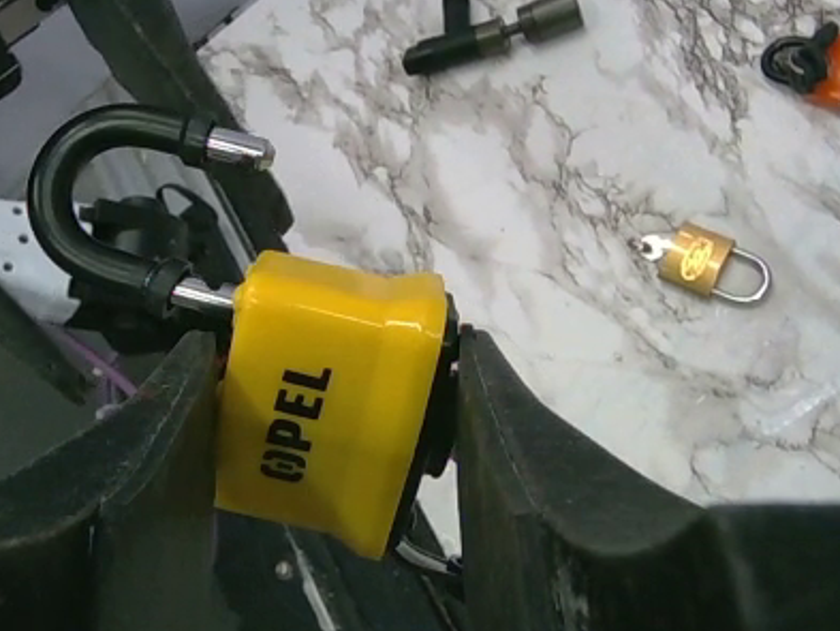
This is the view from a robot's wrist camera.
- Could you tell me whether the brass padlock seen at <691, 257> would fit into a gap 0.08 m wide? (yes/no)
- Yes
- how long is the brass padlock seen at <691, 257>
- About 0.076 m
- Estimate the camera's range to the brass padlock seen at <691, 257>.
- About 0.477 m
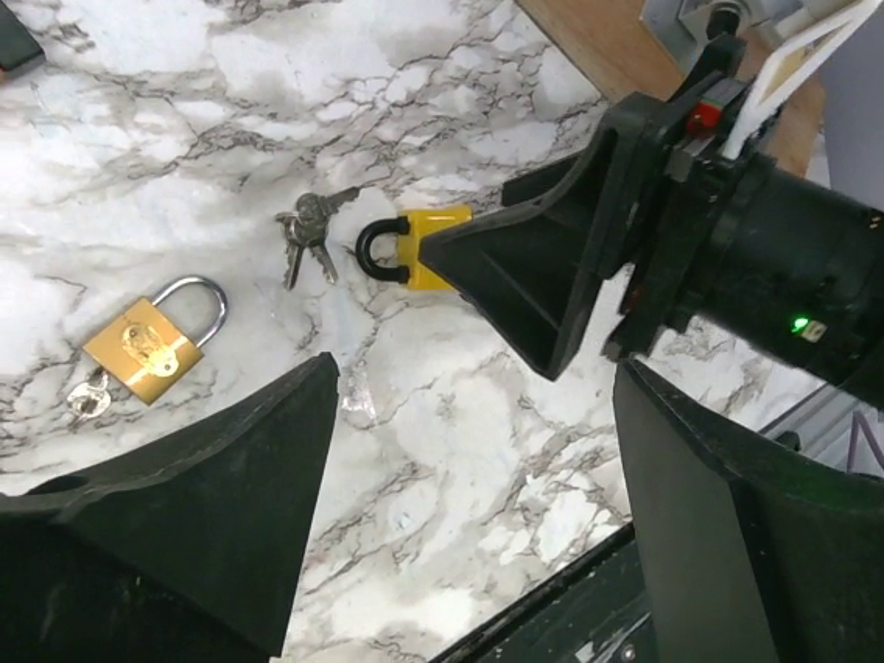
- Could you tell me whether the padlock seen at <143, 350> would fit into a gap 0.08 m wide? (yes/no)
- Yes
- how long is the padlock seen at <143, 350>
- About 0.058 m
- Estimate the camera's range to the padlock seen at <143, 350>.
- About 0.255 m
